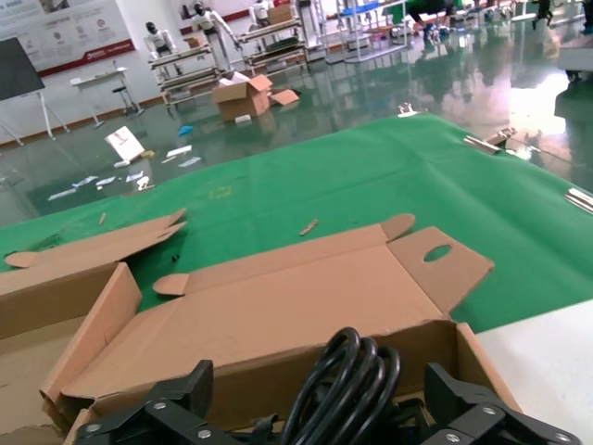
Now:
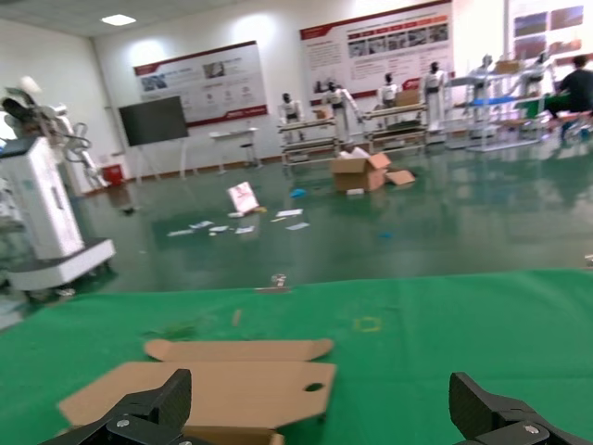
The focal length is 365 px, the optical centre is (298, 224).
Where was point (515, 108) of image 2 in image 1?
[383, 14]
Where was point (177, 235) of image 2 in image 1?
[59, 197]
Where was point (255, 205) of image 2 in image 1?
[141, 150]
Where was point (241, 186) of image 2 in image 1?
[119, 132]
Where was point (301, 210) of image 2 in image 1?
[191, 146]
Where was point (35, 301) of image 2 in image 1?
out of view
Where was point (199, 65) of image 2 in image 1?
out of view
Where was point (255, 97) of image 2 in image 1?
[115, 31]
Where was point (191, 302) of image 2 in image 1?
[56, 220]
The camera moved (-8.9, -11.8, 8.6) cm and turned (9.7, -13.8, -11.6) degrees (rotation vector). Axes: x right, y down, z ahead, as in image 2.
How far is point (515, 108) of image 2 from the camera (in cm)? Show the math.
In image 1: (383, 14)
Lens distortion: small
With the camera's turn undone = (383, 14) rotated by (-9.7, 13.8, 11.6) degrees = (509, 103)
Shift in x = 509 - 515 = -6 px, too small to triangulate
Depth by eye ≈ 584.6 cm
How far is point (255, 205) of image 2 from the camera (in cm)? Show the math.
In image 1: (141, 150)
Lens distortion: small
With the camera's turn undone = (141, 150) rotated by (-9.7, 13.8, 11.6) degrees = (249, 196)
Shift in y = 196 - 205 = -9 px, too small to triangulate
Depth by eye ≈ 436.0 cm
